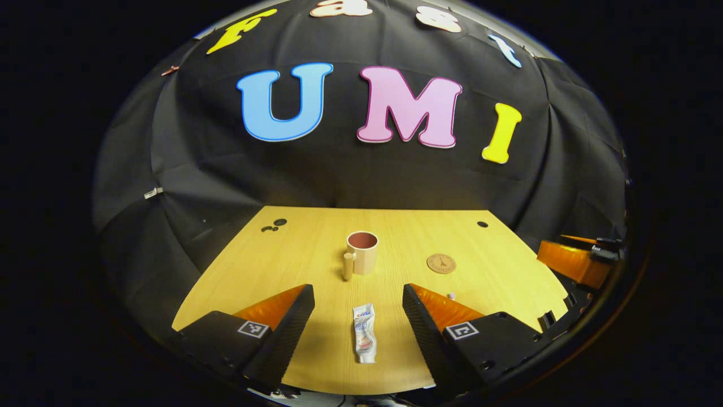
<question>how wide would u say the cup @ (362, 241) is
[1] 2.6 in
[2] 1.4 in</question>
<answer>1</answer>
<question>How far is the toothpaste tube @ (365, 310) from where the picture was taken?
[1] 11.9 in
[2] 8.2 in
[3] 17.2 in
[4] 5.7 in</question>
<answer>1</answer>
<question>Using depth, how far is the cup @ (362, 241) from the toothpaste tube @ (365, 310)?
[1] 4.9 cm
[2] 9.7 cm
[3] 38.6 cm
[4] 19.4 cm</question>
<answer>4</answer>
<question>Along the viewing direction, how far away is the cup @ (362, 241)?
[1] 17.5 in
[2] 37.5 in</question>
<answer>1</answer>
